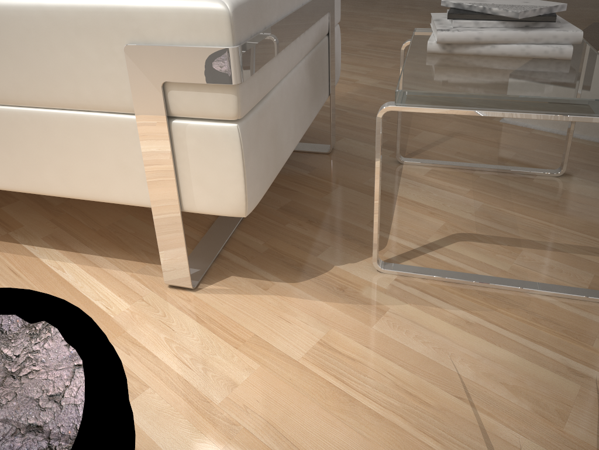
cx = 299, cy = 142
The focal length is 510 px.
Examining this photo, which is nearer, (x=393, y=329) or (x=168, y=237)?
(x=393, y=329)

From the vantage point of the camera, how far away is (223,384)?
828 millimetres

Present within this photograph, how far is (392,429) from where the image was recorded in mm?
745

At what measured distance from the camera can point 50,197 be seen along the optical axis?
4.65 feet

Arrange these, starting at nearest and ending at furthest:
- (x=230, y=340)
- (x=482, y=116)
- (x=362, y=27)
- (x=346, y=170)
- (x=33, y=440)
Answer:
(x=33, y=440) < (x=230, y=340) < (x=346, y=170) < (x=482, y=116) < (x=362, y=27)

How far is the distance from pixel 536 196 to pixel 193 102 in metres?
0.95

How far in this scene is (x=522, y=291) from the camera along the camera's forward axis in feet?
3.28

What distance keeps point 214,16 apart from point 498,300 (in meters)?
0.74

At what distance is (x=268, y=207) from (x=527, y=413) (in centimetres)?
75

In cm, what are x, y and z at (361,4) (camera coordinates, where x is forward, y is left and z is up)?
(426, -52, 115)

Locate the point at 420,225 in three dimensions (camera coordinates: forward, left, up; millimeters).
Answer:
(1227, -289, -198)

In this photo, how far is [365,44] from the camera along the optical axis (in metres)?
2.95

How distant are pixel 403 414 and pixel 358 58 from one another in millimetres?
2087

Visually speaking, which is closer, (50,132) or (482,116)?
(50,132)

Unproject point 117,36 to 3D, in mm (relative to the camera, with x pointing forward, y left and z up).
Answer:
(848, 301, 176)

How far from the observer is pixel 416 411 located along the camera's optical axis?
0.77 meters

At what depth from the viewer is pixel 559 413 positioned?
76 centimetres

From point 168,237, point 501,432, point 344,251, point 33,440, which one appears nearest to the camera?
point 33,440

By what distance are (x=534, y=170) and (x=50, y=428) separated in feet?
4.44

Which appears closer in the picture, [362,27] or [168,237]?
[168,237]

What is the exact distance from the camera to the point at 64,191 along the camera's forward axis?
1.02 metres

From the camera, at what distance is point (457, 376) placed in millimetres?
826

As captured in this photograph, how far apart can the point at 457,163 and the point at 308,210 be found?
1.62 feet
